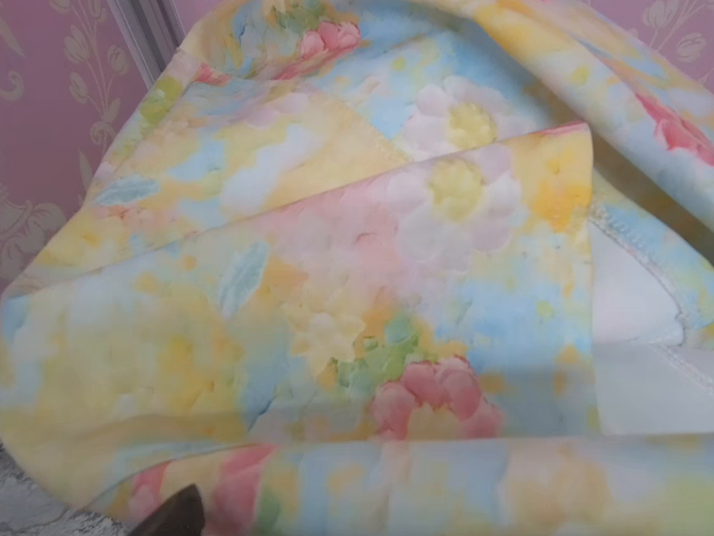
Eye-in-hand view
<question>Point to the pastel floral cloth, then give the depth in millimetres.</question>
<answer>(329,293), 148 mm</answer>
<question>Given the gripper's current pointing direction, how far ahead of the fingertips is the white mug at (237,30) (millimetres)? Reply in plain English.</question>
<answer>I'd need a view that shows the white mug, and this one doesn't.</answer>
